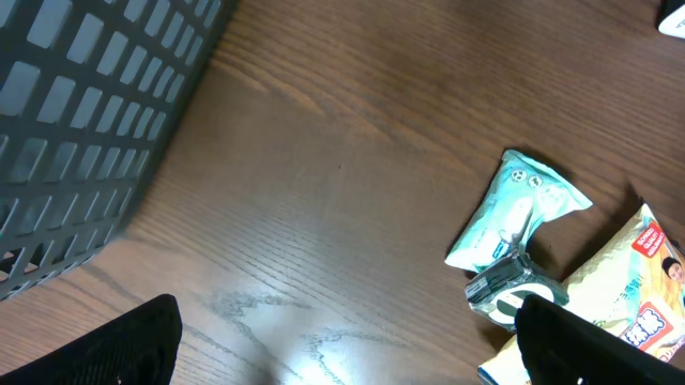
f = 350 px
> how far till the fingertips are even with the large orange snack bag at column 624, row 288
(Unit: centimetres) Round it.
15 cm
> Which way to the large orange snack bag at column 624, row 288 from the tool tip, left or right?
Right
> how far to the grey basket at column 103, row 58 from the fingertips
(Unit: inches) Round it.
8 in
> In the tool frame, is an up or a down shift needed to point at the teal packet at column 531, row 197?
Down
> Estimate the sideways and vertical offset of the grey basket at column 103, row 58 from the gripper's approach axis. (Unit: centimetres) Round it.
13 cm to the left; 6 cm up
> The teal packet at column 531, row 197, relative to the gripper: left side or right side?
Right
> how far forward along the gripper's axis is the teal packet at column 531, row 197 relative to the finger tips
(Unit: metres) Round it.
0.21 m
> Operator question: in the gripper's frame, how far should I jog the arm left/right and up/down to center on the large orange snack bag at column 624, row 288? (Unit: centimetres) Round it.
24 cm to the right; 13 cm down
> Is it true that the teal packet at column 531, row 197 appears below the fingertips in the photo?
No
